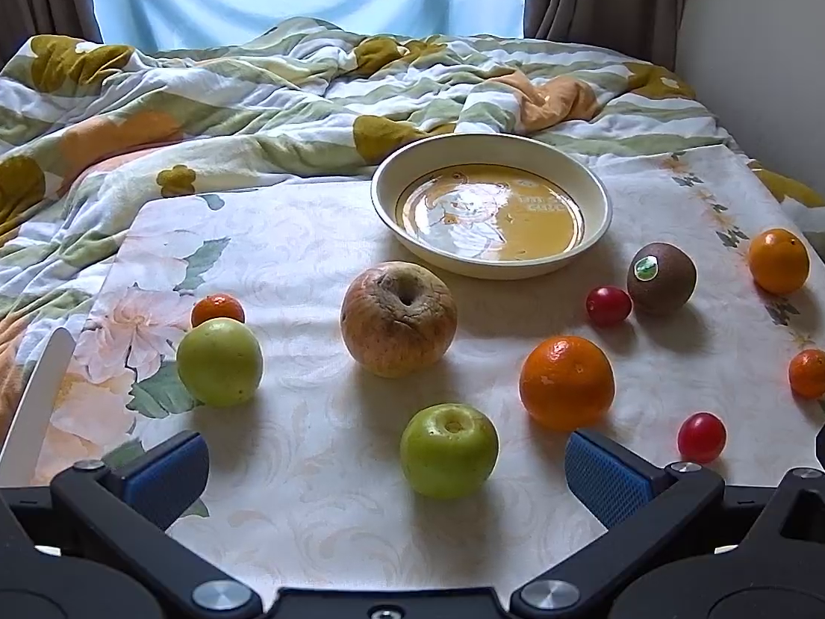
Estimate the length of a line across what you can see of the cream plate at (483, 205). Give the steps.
Physical size: about 19.2 cm
Edges: (374, 206), (610, 206)
Size in pixels = 610 - 374 = 236 px
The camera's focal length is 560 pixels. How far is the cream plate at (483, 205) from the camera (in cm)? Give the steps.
Distance = focal length * physical size / size in pixels = 560 * 19.2 / 236 = 45.6 cm
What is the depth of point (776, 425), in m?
0.300
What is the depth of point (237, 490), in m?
0.294
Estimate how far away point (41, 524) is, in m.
0.082
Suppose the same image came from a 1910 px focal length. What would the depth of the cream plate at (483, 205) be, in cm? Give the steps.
Distance = focal length * physical size / size in pixels = 1910 * 19.2 / 236 = 155.4 cm
